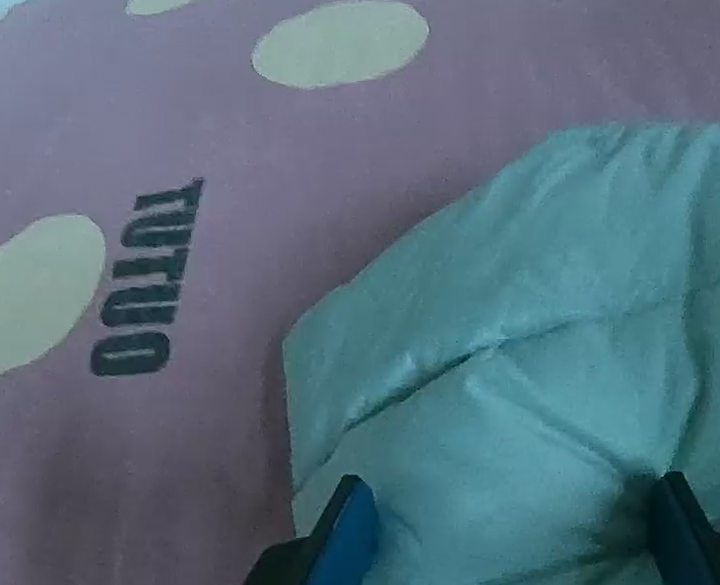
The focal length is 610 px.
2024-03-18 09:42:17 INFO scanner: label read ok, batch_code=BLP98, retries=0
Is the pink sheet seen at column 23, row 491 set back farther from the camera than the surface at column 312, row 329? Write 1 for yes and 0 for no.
1
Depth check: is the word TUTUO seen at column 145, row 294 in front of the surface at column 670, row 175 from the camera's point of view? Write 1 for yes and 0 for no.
0
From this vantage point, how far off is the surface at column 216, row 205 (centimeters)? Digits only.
26.0
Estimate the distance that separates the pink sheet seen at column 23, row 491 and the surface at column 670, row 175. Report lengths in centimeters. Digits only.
24.0
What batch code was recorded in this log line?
The batch code recorded was BLP98.
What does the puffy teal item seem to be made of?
It seems to be made of soft, padded fabric.
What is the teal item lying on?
A pinkish-purple sheet with pale spots.
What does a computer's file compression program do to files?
Makes them take up less space.
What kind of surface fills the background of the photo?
The background is a pinkish-purple cloth with pale oval spots, probably bedding.
